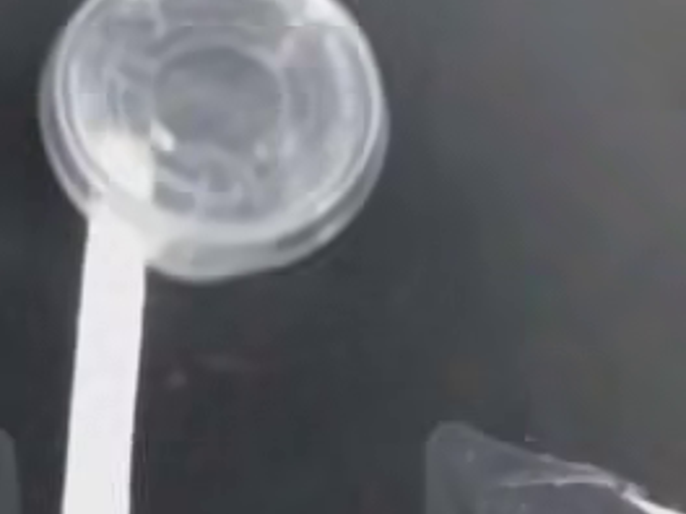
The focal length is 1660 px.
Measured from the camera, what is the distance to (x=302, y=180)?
22.2 cm

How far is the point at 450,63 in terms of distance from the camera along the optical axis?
0.867ft

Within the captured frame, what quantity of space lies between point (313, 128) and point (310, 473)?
49 millimetres

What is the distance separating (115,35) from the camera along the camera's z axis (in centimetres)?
22.5

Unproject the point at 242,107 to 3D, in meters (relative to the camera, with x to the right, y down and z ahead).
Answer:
(-0.014, -0.020, 0.225)

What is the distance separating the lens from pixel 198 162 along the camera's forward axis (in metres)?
0.221

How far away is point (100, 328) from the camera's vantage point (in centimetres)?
23.8

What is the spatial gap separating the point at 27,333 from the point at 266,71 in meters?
0.051

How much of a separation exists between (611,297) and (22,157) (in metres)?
0.091

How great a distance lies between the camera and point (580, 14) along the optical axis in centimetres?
27.1

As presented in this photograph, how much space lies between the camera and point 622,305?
0.824ft

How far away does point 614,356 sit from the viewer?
0.812 feet

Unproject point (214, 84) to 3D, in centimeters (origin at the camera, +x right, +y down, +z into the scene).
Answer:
(-1.7, -2.3, 22.6)

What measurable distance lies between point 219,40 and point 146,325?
0.140 feet

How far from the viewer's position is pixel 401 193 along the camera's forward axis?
25.4 cm

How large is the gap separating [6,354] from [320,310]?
0.151 ft

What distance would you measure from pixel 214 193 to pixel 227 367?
0.101 ft

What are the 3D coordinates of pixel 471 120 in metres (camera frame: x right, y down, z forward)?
(0.020, -0.021, 0.261)
